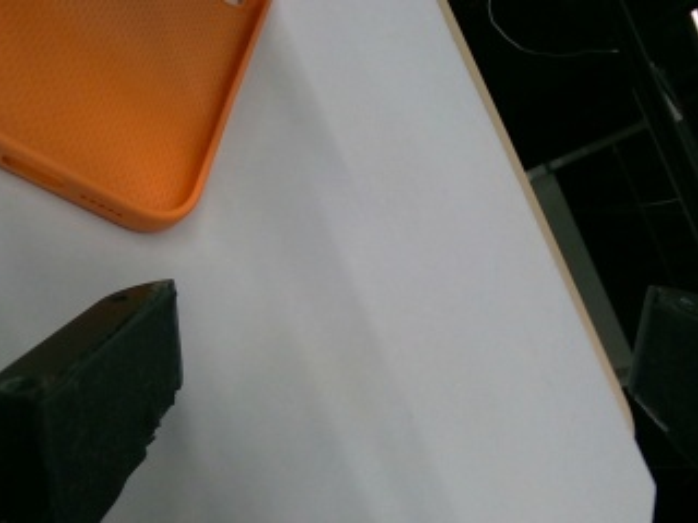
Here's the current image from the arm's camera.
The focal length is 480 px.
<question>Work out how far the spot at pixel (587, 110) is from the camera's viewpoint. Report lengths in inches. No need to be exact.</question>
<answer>55 in from the camera.</answer>
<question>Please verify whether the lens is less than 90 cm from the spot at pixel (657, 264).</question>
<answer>nope</answer>
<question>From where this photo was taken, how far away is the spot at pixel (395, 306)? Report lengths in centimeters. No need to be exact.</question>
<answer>Somewhere near 20 cm.</answer>
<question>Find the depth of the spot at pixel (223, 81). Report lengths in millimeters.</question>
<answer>169 mm.</answer>
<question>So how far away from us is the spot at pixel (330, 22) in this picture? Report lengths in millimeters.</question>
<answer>245 mm, roughly.</answer>
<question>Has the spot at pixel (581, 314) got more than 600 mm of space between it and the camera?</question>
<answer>nope</answer>
